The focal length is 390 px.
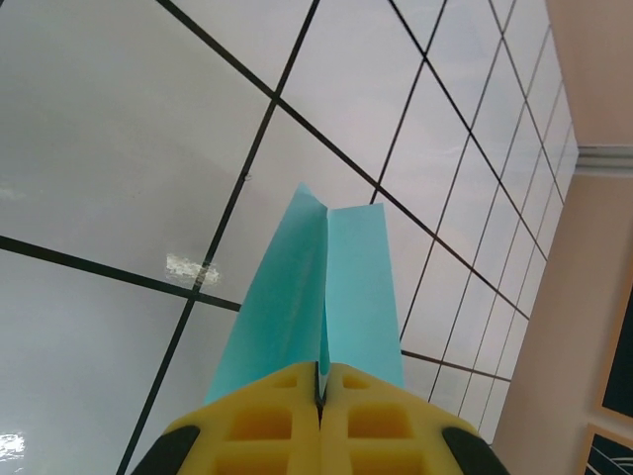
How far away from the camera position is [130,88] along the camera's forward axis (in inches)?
5.51

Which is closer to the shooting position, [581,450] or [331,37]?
[331,37]

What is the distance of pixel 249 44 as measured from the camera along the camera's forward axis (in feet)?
0.56

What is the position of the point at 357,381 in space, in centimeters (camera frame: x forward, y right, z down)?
(8.1, 0.9, 2.9)

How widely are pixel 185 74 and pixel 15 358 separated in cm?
11.8

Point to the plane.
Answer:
(331,287)

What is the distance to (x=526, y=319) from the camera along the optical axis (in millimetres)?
605

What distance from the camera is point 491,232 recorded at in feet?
1.40

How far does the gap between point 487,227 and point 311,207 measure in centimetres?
26.9

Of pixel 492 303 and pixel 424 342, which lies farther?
pixel 492 303

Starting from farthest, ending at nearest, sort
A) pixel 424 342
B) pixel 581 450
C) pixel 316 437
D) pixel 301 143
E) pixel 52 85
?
pixel 581 450
pixel 424 342
pixel 301 143
pixel 52 85
pixel 316 437

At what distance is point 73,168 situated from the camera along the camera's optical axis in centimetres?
13.2

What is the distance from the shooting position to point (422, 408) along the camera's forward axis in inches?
2.70

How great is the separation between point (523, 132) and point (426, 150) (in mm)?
219

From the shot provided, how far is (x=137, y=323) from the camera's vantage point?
15.8 cm

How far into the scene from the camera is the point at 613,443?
575mm

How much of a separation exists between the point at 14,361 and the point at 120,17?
122 millimetres

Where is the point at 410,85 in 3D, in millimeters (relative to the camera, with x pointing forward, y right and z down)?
(266, 66, -105)
